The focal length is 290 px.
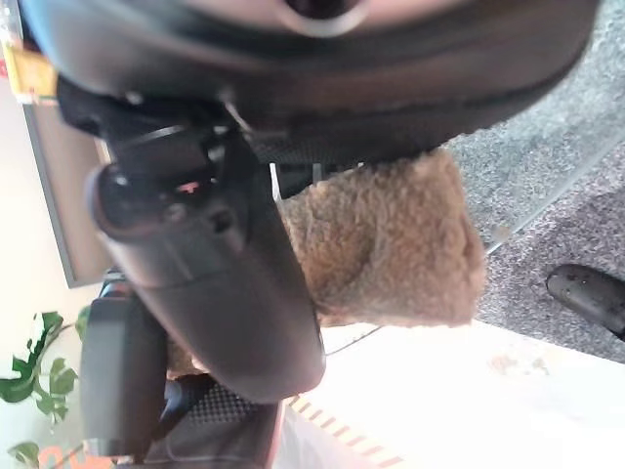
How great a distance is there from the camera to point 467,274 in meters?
0.092

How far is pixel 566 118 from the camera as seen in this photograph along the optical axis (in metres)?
0.425

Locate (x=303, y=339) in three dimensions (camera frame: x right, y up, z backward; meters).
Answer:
(-0.002, -0.030, -0.093)

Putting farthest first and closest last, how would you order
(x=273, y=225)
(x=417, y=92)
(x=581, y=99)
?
1. (x=581, y=99)
2. (x=273, y=225)
3. (x=417, y=92)

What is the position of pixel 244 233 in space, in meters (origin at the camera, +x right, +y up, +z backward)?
(-0.015, 0.002, -0.068)

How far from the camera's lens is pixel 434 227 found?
89 mm

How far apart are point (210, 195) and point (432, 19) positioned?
0.157ft

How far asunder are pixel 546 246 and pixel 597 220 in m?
0.074

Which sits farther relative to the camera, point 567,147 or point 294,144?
point 567,147

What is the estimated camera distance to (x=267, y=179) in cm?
7.2

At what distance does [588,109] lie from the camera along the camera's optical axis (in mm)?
406

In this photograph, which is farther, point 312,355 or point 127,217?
point 312,355

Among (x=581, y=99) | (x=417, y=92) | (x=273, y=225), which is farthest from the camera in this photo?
(x=581, y=99)

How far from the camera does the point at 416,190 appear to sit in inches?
3.38

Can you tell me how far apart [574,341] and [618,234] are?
0.189m

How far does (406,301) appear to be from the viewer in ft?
0.309

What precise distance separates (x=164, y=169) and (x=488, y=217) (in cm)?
58.4

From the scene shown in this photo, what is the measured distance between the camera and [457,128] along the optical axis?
0.062 m

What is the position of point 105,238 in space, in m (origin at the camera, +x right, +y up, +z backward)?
(-0.042, 0.001, -0.061)

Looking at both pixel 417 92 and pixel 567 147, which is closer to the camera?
pixel 417 92

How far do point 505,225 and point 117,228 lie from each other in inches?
23.32

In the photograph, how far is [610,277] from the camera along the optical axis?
431 mm
